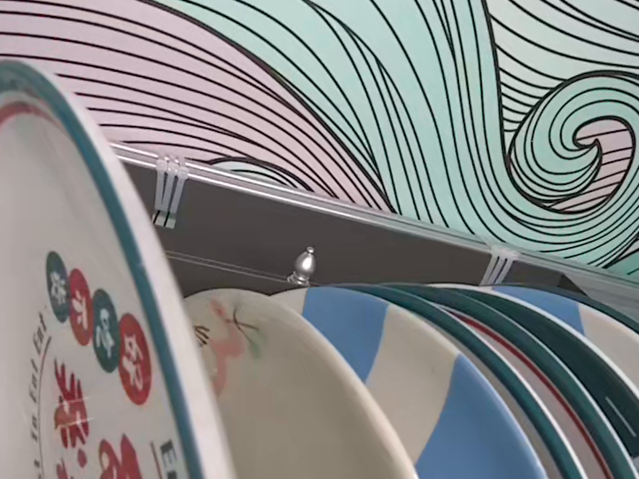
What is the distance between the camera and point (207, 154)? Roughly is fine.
46cm
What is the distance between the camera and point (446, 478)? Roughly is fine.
15cm
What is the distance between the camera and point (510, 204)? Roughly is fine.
54cm
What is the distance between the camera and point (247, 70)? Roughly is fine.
44cm
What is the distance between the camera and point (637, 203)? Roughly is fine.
57cm
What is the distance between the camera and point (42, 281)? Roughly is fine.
15cm
